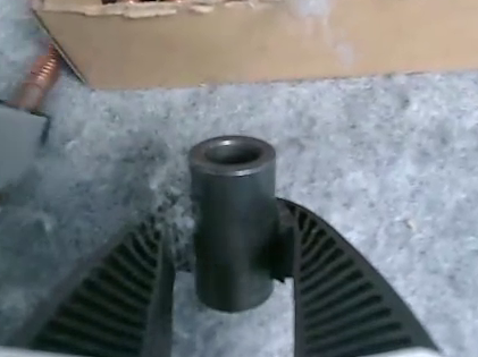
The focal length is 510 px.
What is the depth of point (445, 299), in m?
0.146
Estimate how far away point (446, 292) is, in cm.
14.7
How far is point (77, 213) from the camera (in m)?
0.160
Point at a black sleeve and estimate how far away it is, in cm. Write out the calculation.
Position in the image: (234, 224)
Edges: (226, 135), (247, 309)
Apparent size = sqrt((247 - 226)^2 + (309 - 135)^2) = 175 px
Real size: about 3.9 cm
Distance from the camera = focal length * real size / apparent size = 510 * 3.9 / 175 = 11.4 cm
